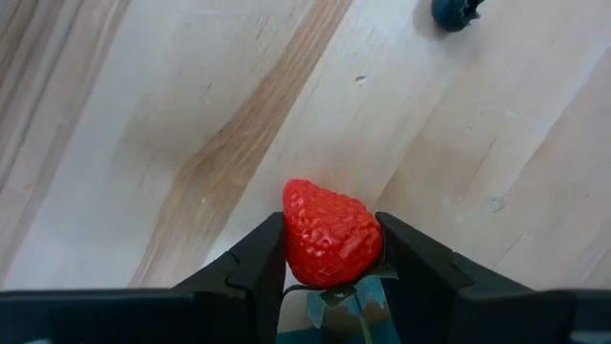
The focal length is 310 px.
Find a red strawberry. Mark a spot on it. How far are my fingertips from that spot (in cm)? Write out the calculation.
Where the fingertips would meet: at (336, 228), depth ≈ 11.0 cm
Red strawberry: at (334, 230), depth ≈ 8.7 cm
Ahead = object depth - fingertip depth = 8.7 - 11.0 = -2.3 cm
Right of the fingertips ≈ -0.3 cm
Down from the fingertips ≈ -0.3 cm
Total distance = √(ahead² + right² + down²) = √((-2.3)² + (-0.3)² + (-0.3)²) = 2.3 cm
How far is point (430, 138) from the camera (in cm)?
11.1
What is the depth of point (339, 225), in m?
0.088
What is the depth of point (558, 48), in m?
0.109
